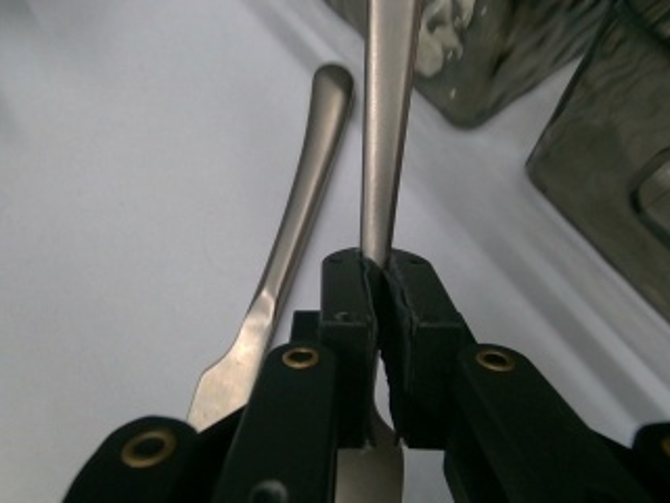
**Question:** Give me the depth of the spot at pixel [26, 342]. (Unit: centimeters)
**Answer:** 17.6 centimeters.

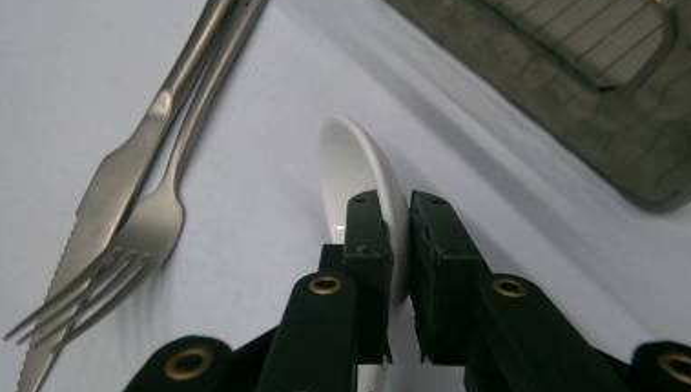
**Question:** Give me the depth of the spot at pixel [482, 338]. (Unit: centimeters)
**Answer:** 6.7 centimeters.

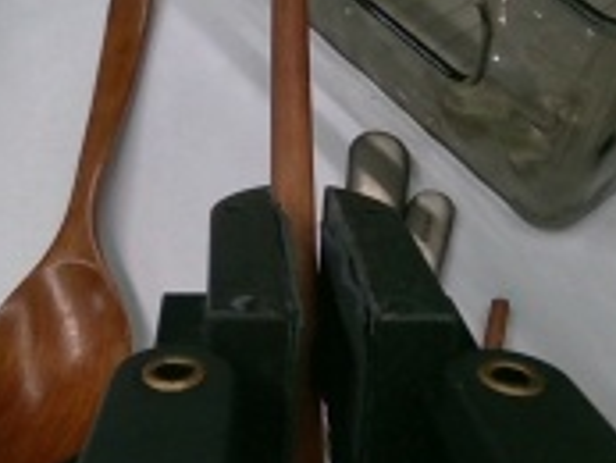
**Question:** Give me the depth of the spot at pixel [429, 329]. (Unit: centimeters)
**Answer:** 7.5 centimeters.

